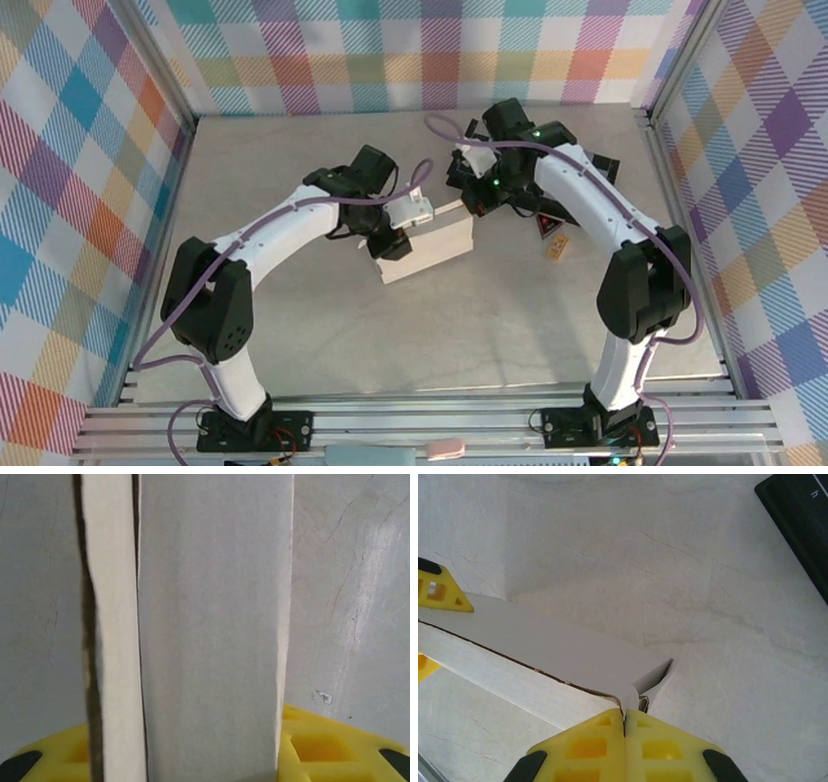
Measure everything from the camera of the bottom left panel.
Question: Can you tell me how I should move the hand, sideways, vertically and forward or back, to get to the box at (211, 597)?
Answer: right 0.0 centimetres, up 4.7 centimetres, back 1.9 centimetres

